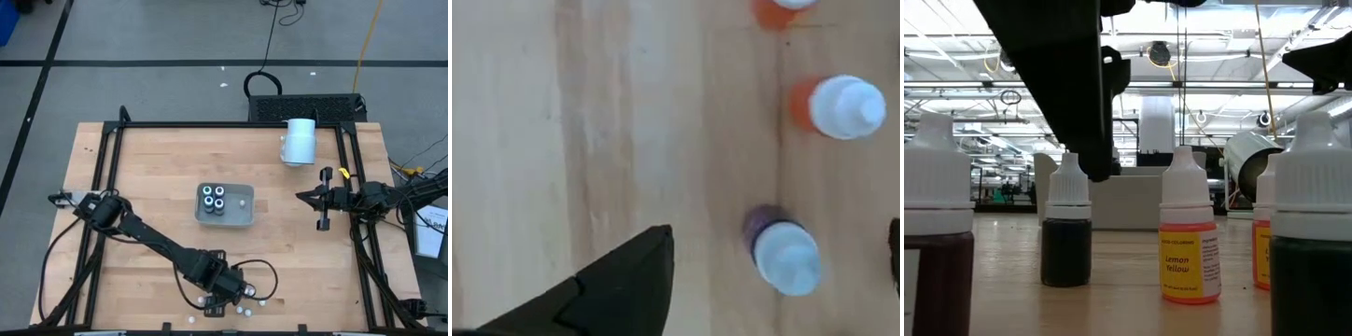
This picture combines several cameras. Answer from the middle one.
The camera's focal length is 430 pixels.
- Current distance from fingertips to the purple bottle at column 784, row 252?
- The purple bottle at column 784, row 252 is 0.008 m away.
